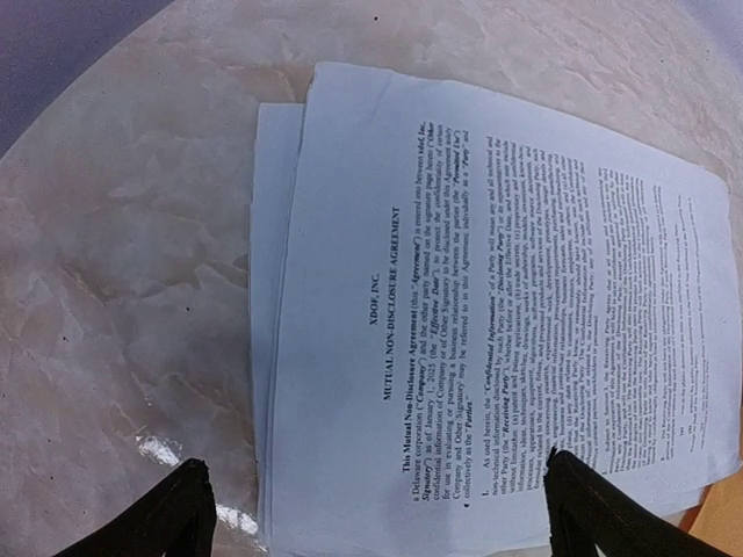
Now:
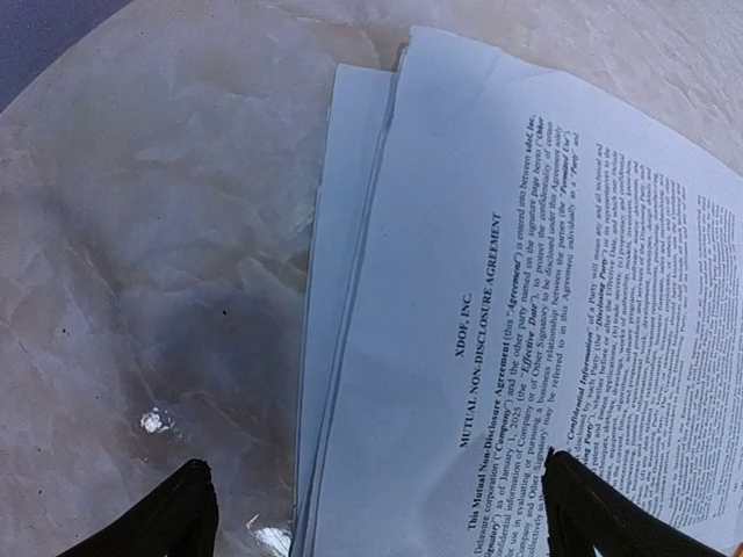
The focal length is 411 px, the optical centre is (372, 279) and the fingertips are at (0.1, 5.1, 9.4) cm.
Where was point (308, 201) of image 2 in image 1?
[244, 216]
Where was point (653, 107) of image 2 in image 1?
[550, 95]
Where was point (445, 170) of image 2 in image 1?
[349, 178]
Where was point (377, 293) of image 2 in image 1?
[302, 280]
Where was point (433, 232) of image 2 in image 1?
[342, 228]
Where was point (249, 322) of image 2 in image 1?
[207, 314]
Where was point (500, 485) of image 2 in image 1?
[427, 432]
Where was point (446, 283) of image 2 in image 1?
[356, 267]
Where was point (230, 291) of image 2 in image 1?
[191, 292]
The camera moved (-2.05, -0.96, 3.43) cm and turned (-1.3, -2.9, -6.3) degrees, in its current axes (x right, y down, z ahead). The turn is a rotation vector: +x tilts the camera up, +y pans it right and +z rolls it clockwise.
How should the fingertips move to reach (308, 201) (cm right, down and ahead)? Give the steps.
In image 1: (244, 216)
Lens distortion: too large to triangulate
Estimated depth: about 12.8 cm
Right of the camera = (x - centre x) * depth / focal length = (308 - 372) * 12.8 / 411 = -2.0 cm
Down from the camera = (y - centre y) * depth / focal length = (201 - 279) * 12.8 / 411 = -2.4 cm
Offset = (right, down, depth) - fingertips = (-2.0, -2.4, 12.8) - (0.1, 5.1, 9.4) = (-2.1, -7.5, 3.4) cm
Is that point where the fingertips would close? no
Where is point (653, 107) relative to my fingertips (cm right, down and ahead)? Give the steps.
In image 1: (550, 95)
Lens distortion: too large to triangulate
Estimated depth: about 16.2 cm
Right of the camera: about 14.3 cm
Down from the camera: about -8.8 cm
Offset = (right, down, depth) - fingertips = (14.3, -8.8, 16.2) - (0.1, 5.1, 9.4) = (14.2, -13.9, 6.8) cm
Is that point where the fingertips would close? no
